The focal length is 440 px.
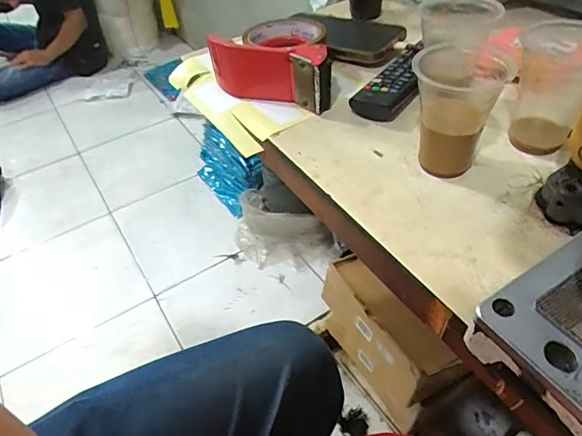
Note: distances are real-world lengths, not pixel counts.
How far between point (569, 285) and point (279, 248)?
1.08m

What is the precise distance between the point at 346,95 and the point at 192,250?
0.93m

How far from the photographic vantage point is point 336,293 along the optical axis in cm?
81.0

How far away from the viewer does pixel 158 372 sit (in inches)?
16.73

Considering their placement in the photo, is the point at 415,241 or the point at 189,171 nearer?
the point at 415,241

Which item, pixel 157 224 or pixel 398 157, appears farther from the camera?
pixel 157 224

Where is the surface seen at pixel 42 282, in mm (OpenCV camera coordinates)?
(-730, 190, 1299)

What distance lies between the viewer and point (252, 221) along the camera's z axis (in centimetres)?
128.6

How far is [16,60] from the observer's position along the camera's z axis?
5.862 ft

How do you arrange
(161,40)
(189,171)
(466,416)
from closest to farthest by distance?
1. (466,416)
2. (189,171)
3. (161,40)

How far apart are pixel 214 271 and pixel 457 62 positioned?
0.94 m

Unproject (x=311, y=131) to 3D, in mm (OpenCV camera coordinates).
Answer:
(20, -86, 441)

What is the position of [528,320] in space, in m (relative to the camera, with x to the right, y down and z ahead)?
(0.083, 0.036, 0.155)

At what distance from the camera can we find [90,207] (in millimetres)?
1424

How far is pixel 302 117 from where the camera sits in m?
0.46

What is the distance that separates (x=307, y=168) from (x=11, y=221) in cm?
142.1

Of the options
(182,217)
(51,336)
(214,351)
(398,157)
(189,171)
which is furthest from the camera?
(189,171)

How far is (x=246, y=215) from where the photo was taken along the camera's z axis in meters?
1.29

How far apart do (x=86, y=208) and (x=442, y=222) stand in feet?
4.38

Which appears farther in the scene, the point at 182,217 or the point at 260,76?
the point at 182,217

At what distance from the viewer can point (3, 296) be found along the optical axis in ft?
4.20

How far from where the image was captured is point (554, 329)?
151 mm

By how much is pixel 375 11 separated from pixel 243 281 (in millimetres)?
786
